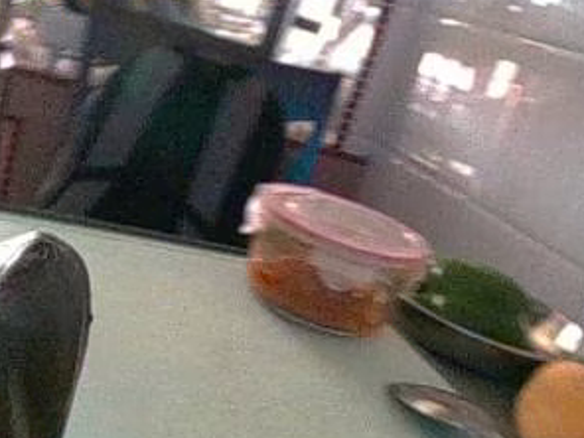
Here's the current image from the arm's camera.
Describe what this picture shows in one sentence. A blurry, tilted view of a pale tabletop holding a clear container with a pink lid and orange-red contents, next to a dark bowl of something green, with a dark chair-like shape behind.
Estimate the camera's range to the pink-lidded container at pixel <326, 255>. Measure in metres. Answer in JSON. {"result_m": 0.436}
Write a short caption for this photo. Lidded container and bowl on a table
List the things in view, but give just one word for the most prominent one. Container
